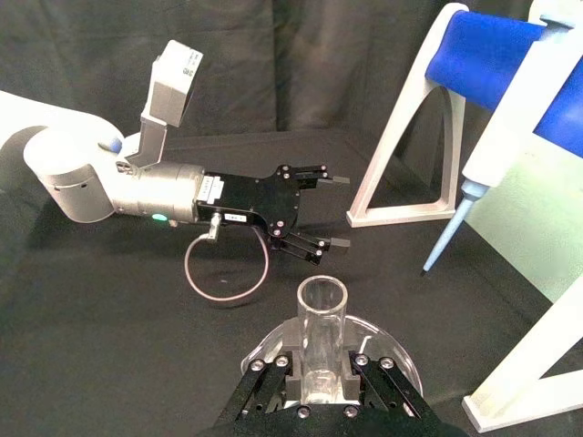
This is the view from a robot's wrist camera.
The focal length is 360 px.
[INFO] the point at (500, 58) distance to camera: 0.305 metres
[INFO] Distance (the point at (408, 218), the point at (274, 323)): 0.264 metres
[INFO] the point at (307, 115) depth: 0.778 metres
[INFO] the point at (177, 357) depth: 0.332 metres
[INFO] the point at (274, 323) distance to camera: 0.368 metres
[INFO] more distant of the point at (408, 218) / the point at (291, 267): the point at (408, 218)
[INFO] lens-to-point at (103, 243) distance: 0.457 metres
